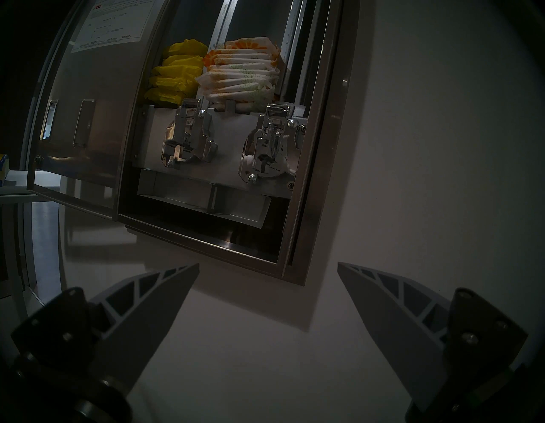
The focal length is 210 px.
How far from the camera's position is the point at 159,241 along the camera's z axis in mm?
357

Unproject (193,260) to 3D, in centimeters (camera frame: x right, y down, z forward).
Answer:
(-12.7, 8.5, 34.2)

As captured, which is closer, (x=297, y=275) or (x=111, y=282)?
(x=297, y=275)

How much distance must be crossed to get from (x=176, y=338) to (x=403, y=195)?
0.447m

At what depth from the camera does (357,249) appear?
27.6 centimetres

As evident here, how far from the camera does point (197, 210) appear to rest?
28.4 centimetres

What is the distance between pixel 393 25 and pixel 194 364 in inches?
25.97

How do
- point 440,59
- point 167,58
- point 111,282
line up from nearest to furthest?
point 440,59
point 167,58
point 111,282

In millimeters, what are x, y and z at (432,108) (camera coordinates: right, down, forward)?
(220, -137, 241)

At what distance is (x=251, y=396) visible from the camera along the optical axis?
12.82 inches

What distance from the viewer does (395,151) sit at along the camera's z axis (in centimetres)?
25.8

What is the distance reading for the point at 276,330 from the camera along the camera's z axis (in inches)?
12.21

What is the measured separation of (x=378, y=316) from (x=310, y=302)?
0.240 meters

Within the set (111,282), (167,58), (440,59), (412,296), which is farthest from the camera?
(111,282)

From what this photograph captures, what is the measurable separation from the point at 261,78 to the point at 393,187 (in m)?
0.218

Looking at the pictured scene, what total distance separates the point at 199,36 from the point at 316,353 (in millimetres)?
532

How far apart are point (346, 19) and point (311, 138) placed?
20.4cm

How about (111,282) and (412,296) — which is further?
(111,282)

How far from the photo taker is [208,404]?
0.349 metres

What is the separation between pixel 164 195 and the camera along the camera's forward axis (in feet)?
1.004

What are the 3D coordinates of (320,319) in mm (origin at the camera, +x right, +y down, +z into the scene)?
(75, 162, 293)

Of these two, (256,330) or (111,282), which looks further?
(111,282)

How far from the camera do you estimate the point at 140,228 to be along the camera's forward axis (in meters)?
0.302
